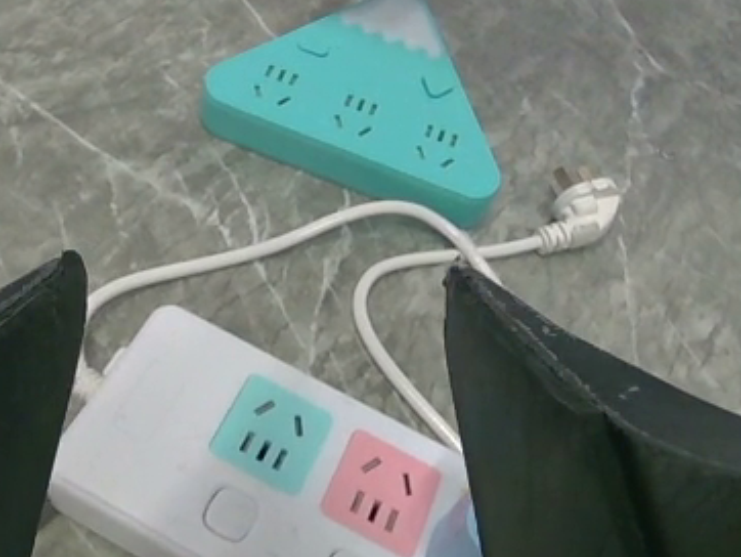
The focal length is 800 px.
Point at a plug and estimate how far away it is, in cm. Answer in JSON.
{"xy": [586, 209], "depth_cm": 39.1}
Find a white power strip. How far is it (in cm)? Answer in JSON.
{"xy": [308, 512], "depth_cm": 26.0}
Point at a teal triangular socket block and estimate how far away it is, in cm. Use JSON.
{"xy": [353, 99], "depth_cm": 39.5}
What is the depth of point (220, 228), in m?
0.37
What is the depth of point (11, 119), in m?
0.39
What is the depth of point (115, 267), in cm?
34.5
